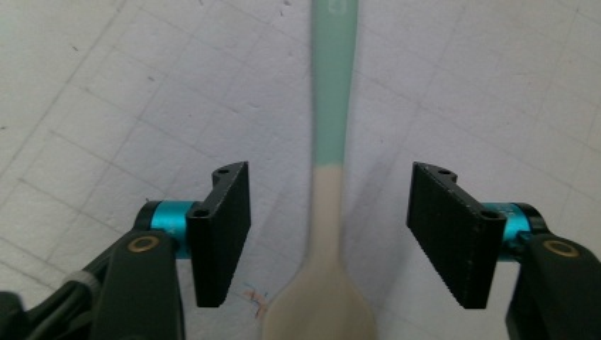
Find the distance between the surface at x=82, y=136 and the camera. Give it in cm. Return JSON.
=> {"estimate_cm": 11.3}
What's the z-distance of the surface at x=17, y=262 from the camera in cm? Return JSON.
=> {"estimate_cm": 10.5}
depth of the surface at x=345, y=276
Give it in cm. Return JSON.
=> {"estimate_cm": 11.3}
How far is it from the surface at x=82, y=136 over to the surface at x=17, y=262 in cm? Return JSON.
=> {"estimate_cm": 4.8}
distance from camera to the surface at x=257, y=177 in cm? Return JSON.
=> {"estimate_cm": 11.6}
